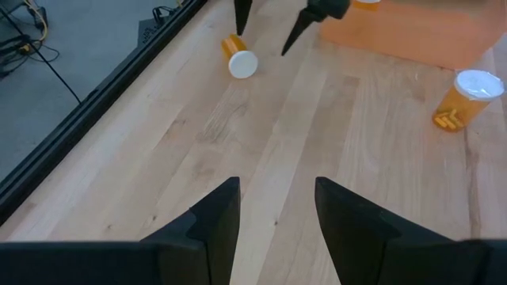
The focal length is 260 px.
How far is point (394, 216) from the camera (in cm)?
7.0
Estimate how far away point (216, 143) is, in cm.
34.2
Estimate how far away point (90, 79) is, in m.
1.713
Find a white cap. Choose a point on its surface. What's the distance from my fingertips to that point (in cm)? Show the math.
Where the fingertips would meet: pixel (279, 189), depth: about 11.0 cm
White cap: pixel (243, 62), depth: about 39.1 cm
Forward = object depth - fingertip depth = 39.1 - 11.0 = 28.1 cm
Right of the fingertips: about -2.8 cm
Down from the fingertips: about -14.5 cm
Total distance = sqrt(forward^2 + right^2 + down^2) = sqrt(28.1^2 + (-2.8)^2 + (-14.5)^2) = 31.7 cm
